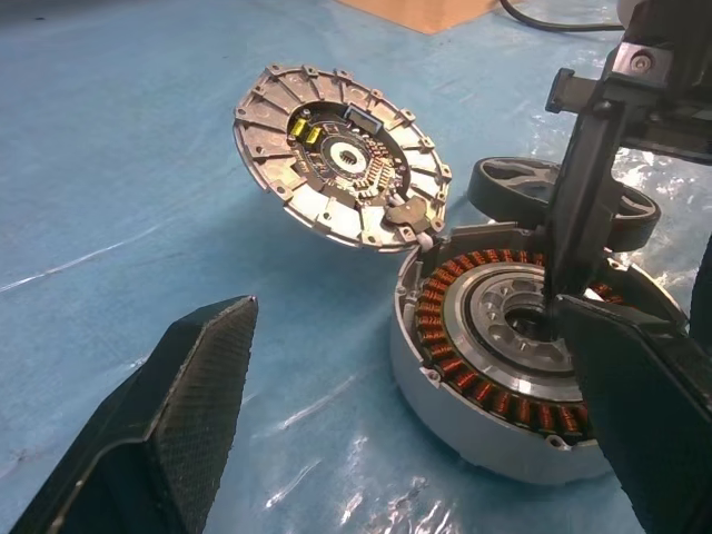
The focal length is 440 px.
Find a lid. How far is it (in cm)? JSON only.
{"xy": [349, 164], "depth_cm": 17.5}
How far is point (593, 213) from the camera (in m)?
0.126
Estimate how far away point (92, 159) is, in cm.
23.7
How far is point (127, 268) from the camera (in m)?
0.186
